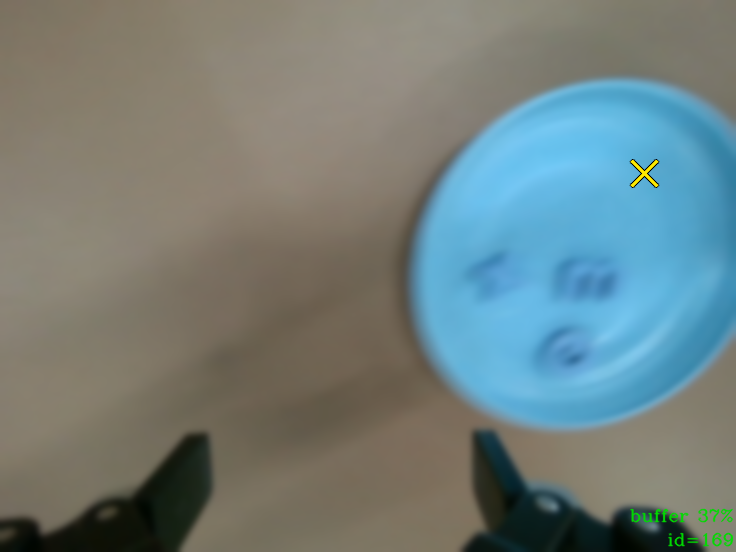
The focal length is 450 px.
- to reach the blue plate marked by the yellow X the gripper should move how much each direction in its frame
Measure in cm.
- right: 16.9 centimeters; up: 10.9 centimeters; forward: 10.1 centimeters
